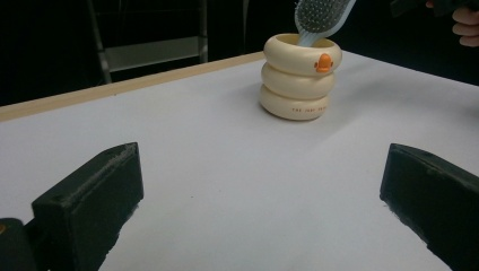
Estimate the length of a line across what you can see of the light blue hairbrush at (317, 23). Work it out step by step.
Physical size ≈ 6.1 cm
Edges: (295, 23), (343, 23)
Size in pixels = 343 - 295 = 48 px
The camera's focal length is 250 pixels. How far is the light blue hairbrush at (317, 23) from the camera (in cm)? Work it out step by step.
Distance = focal length · physical size / size in pixels = 250 · 6.1 / 48 = 31.8 cm
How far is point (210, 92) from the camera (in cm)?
40.7
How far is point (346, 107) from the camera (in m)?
0.40
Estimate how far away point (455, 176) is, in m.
0.06
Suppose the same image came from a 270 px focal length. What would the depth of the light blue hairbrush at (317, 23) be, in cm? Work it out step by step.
Distance = focal length · physical size / size in pixels = 270 · 6.1 / 48 = 34.3 cm
